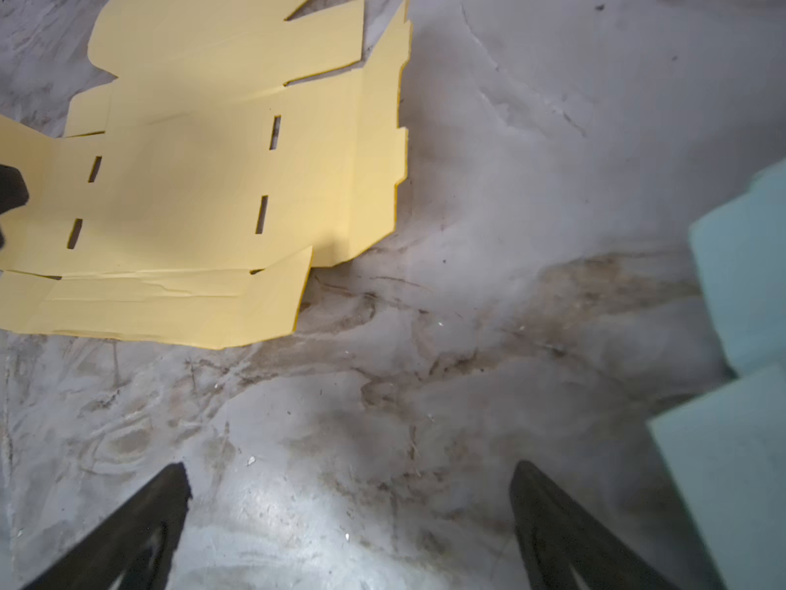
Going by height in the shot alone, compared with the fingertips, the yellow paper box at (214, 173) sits higher.
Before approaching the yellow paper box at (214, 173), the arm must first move 7.4 cm to the left and 5.9 cm up.
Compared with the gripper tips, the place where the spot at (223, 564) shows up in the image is lower.
